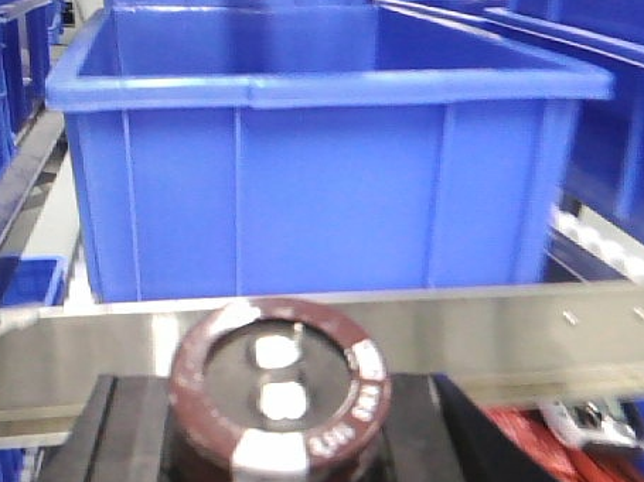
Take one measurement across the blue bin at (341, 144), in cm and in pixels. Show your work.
Actual span: about 32.6 cm
Opposite edges: (72, 156), (571, 135)
Apparent span = sqrt((571 - 72)^2 + (156 - 135)^2) = 499 px
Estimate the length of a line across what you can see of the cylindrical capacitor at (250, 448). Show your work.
Actual span: about 2.5 cm
Opposite edges: (174, 448), (377, 448)
Apparent span = 377 - 174 = 203 px
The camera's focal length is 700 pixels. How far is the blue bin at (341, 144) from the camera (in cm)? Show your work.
Depth = focal length * actual span / apparent span = 700 * 32.6 / 499 = 45.7 cm
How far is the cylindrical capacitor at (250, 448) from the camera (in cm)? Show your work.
Depth = focal length * actual span / apparent span = 700 * 2.5 / 203 = 8.6 cm
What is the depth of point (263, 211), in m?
0.459
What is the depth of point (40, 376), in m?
0.463
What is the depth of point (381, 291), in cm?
48.3
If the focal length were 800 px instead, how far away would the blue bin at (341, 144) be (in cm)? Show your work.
Depth = focal length * actual span / apparent span = 800 * 32.6 / 499 = 52.3 cm
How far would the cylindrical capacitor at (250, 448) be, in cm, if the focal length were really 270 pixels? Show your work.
Depth = focal length * actual span / apparent span = 270 * 2.5 / 203 = 3.3 cm
